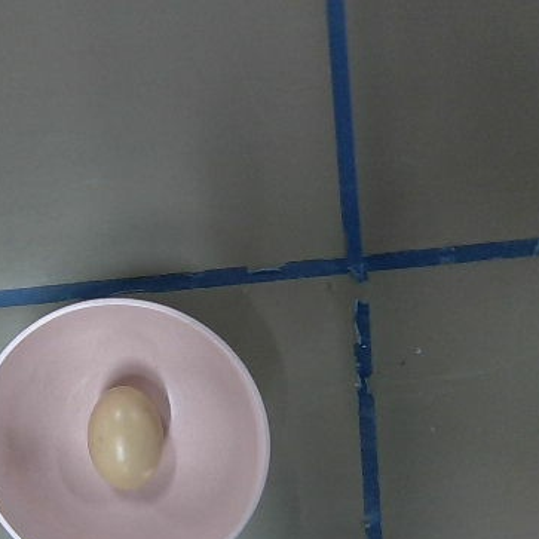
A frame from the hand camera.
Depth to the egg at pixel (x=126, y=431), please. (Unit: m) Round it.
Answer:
roughly 0.38 m
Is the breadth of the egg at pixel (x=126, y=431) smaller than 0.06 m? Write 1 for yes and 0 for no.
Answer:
1
